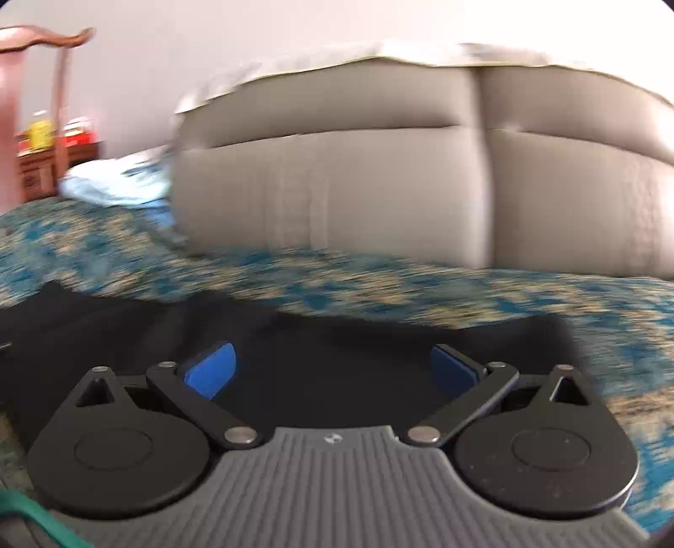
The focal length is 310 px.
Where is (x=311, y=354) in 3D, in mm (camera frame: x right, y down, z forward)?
(-16, 61, 218)

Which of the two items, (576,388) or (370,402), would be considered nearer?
(576,388)

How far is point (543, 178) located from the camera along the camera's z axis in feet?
1.448

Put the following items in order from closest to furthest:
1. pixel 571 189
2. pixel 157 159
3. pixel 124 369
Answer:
pixel 124 369 → pixel 571 189 → pixel 157 159

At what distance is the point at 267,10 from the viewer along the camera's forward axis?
0.665 meters

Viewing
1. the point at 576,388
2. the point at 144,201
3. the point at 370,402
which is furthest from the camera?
the point at 144,201

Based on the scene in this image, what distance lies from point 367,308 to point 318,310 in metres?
0.049

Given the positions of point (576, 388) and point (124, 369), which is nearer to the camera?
point (576, 388)

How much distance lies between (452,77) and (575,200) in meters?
0.324

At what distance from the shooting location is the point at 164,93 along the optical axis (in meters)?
0.902

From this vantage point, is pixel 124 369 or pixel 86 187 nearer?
pixel 124 369

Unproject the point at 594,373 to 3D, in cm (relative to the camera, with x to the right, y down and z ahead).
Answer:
(20.5, 8.3, 17.3)

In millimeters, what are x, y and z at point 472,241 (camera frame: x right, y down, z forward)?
(234, -45, 495)

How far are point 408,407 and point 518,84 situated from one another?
24.06 inches

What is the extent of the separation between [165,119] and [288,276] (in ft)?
3.044

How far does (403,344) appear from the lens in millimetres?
217

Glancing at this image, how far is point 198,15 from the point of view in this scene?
770mm

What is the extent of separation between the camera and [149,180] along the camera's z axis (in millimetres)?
659

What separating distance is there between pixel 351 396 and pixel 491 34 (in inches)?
29.11

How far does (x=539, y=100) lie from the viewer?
44.5 cm

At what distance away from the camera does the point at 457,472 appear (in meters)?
0.045

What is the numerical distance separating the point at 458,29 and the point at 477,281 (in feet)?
1.854

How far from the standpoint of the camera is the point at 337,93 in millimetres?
542
